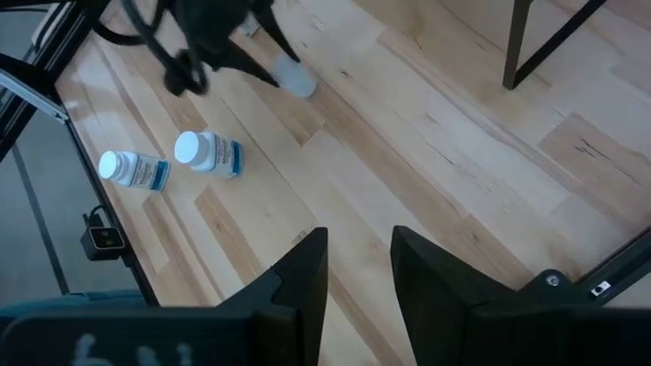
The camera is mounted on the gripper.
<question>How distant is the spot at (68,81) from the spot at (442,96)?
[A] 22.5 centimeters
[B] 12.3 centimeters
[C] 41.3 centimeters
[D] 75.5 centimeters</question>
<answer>D</answer>
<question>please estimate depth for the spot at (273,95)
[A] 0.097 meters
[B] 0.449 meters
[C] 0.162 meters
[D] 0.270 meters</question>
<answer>B</answer>
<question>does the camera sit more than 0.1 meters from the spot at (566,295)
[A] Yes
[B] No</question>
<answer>A</answer>
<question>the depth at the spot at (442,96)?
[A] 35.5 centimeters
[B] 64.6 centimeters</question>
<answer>A</answer>
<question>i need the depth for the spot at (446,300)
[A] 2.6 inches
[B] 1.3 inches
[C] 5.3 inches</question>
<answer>A</answer>
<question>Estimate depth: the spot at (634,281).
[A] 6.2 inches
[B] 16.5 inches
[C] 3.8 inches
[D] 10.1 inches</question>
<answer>D</answer>
